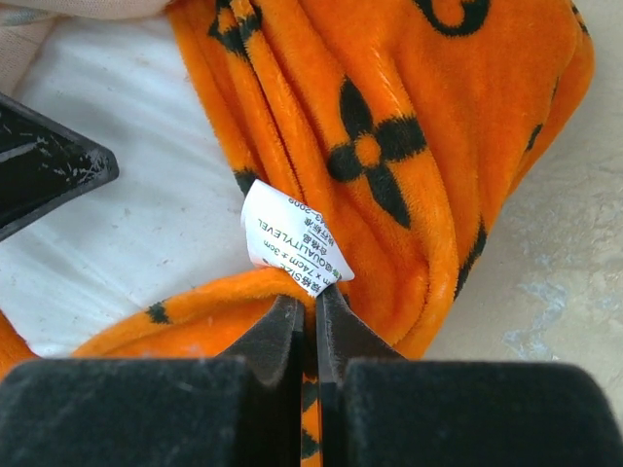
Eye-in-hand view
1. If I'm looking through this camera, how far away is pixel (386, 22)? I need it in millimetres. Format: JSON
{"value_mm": 171}
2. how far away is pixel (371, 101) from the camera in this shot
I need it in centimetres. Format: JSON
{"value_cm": 16.4}
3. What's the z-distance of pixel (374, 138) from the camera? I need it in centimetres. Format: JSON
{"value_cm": 16.1}
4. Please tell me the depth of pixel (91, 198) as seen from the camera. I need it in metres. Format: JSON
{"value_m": 0.193}
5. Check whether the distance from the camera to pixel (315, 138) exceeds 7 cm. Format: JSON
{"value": true}
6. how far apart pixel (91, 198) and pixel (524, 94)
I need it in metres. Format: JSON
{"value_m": 0.205}
